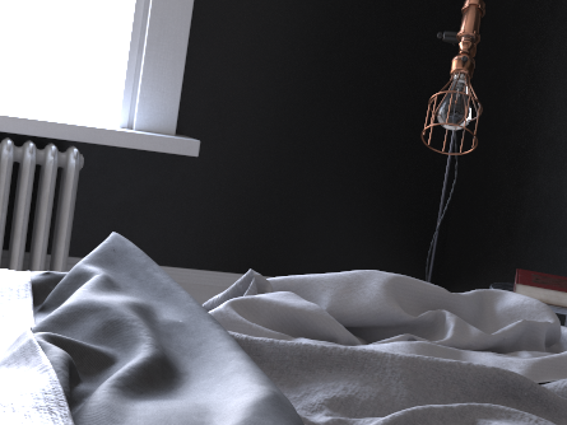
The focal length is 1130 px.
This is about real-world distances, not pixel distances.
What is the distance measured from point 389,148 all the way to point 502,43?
68 cm

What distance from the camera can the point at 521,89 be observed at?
4.87 metres

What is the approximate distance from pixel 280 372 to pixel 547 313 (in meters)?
0.69

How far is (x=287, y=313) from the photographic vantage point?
213 cm

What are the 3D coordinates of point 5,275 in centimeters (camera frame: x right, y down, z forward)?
(-54, 12, 218)

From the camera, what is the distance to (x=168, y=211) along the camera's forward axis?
194 inches

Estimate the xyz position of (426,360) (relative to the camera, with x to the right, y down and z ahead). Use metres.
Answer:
(0.23, 0.24, 1.86)

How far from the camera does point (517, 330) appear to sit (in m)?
2.22

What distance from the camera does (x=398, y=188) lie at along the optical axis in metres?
5.25

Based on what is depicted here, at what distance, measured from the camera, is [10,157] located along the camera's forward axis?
14.2 ft

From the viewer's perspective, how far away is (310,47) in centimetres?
503

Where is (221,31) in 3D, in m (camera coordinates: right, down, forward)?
(-0.27, -0.79, 4.89)

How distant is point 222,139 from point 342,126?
560 millimetres

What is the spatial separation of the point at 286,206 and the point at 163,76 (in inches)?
33.1

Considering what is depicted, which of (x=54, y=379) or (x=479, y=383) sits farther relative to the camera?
(x=479, y=383)

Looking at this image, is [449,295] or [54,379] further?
[449,295]

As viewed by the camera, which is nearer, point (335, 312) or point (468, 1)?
point (335, 312)

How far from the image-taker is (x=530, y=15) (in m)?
4.87

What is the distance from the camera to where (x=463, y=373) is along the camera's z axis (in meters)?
1.85

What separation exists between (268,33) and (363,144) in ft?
2.21

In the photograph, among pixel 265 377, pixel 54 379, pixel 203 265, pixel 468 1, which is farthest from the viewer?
pixel 203 265

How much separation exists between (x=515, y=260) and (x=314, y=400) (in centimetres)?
311

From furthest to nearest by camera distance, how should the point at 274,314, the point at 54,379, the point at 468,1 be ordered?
the point at 468,1
the point at 274,314
the point at 54,379
